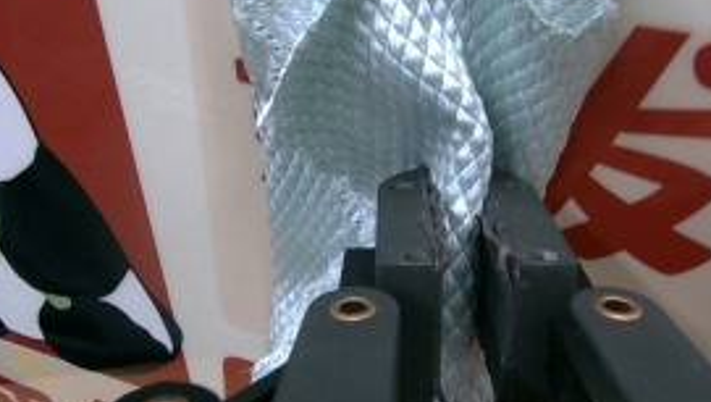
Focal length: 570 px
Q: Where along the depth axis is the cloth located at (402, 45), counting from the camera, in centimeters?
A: 8.4 cm.
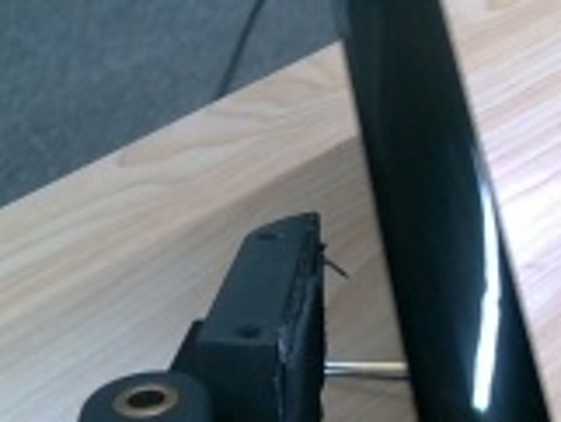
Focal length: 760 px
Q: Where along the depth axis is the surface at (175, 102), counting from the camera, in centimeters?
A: 119.4 cm.
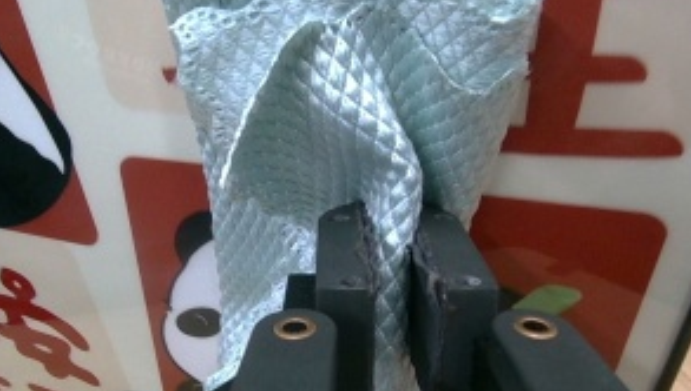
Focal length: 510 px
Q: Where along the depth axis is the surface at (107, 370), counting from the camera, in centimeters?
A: 18.6 cm.
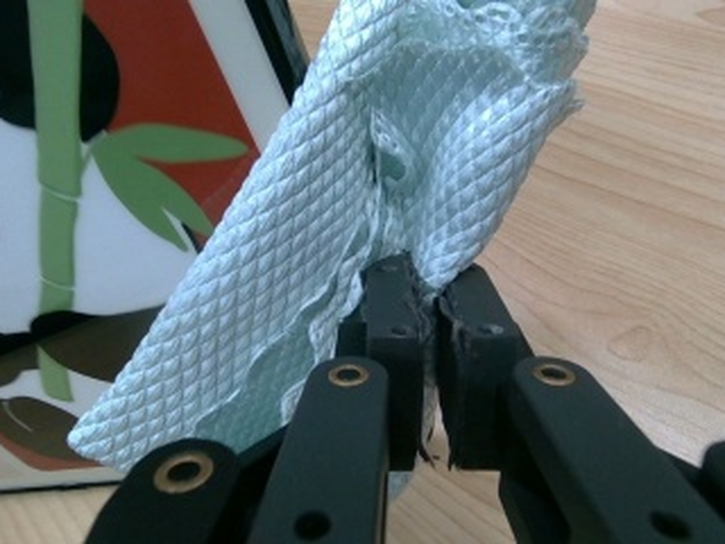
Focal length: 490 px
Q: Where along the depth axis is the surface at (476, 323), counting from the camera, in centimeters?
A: 7.8 cm.
